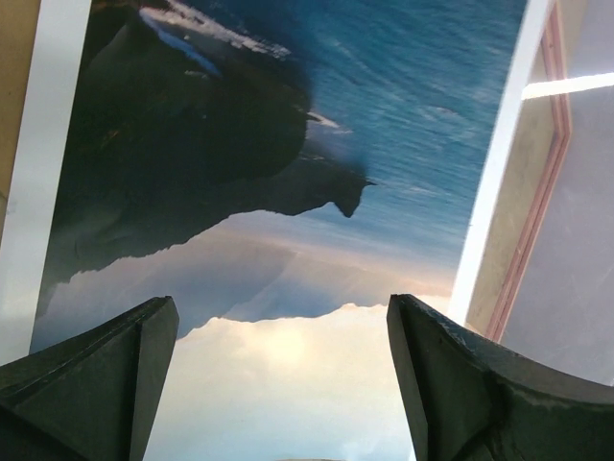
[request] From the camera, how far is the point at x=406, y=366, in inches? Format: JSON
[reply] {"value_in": 5.5}
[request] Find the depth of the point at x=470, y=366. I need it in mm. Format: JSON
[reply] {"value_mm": 84}
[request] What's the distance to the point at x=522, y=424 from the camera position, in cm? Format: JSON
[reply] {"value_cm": 6.4}
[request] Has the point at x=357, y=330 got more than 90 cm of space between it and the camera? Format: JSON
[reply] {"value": false}
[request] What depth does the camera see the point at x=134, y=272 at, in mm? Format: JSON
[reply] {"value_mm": 198}
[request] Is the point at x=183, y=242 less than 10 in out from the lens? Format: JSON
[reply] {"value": true}
